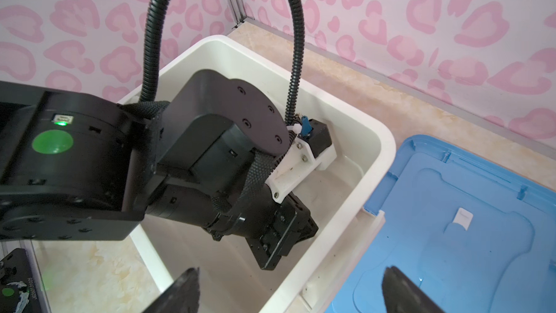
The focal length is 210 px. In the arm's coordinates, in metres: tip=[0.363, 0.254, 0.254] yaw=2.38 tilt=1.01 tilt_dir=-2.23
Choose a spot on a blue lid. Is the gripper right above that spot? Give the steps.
Blue lid: pixel (498, 270)
Spot straight below the gripper: (303, 283)
Gap right in the image: about 0.242 m
Gap up in the image: about 0.015 m
Image right, in the arm's axes = (cos(yaw), sin(yaw)) = (cos(2.38), sin(2.38)) = (-0.724, 0.690)
Image up, in the arm's axes = (-sin(yaw), cos(yaw)) = (-0.690, -0.724)
Move = gap right * image right + gap up * image up = 0.242 * (-0.724, 0.690) + 0.015 * (-0.690, -0.724) = (-0.186, 0.156) m
New position = tip + move = (0.363, 0.254) + (-0.186, 0.156) = (0.177, 0.410) m
Length of the move = sqrt((-0.186)^2 + 0.156^2) = 0.243 m
Lined up (within 0.02 m)? 0.243 >= 0.02, so no
